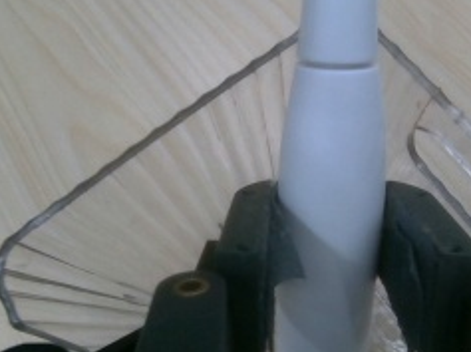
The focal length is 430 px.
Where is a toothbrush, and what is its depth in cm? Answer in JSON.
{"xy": [332, 142], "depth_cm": 8.2}
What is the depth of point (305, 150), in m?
0.084
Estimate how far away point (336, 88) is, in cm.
8.0
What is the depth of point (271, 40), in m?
0.230
